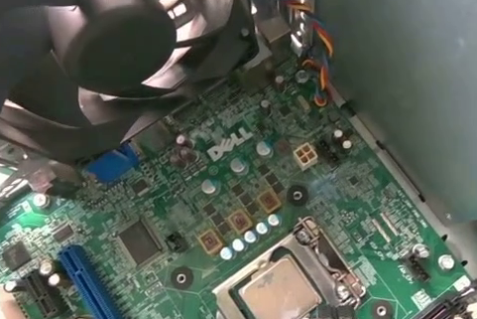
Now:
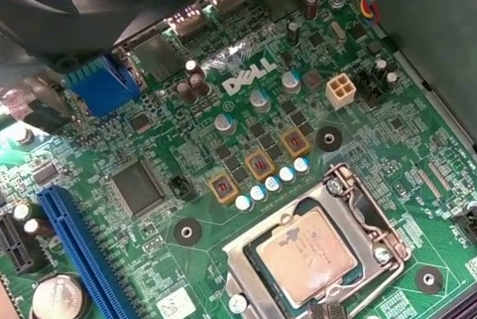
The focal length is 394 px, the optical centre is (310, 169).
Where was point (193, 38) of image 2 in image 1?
[182, 112]
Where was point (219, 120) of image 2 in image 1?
[206, 184]
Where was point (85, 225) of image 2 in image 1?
[97, 275]
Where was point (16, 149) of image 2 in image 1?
[37, 213]
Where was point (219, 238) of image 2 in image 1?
[208, 281]
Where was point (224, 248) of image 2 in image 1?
[213, 291]
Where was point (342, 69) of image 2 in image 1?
[308, 135]
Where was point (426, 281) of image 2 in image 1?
[379, 312]
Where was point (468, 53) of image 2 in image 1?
[404, 129]
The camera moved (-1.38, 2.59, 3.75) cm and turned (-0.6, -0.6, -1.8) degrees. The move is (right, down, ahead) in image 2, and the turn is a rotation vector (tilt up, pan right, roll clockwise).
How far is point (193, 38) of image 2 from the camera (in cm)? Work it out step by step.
Match in image 1: (182, 112)
Lens distortion: small
Without the rotation = (182, 112) rotated by (0.6, 0.6, 1.8) degrees = (188, 104)
Shift in y = 104 - 38 = 66 px
Pixels from centre = 104 - 169 = -65 px
Depth = (focal length · move down - pixels from centre · move ahead) / shift = (394 · 2.59 - (-65) · 3.75) / 66 = (1020.46 - (-243.75)) / 66 = 1264.21 / 66 = 19.2 cm
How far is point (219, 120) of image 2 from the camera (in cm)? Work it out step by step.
Match in image 1: (206, 184)
Lens distortion: small
Without the rotation = (206, 184) rotated by (0.6, 0.6, 1.8) degrees = (210, 177)
Shift in y = 177 - 120 = 57 px
Pixels from centre = 177 - 169 = 8 px
Depth = (focal length · move down - pixels from centre · move ahead) / shift = (394 · 2.59 - 8 · 3.75) / 57 = (1020.46 - 30) / 57 = 990.46 / 57 = 17.4 cm
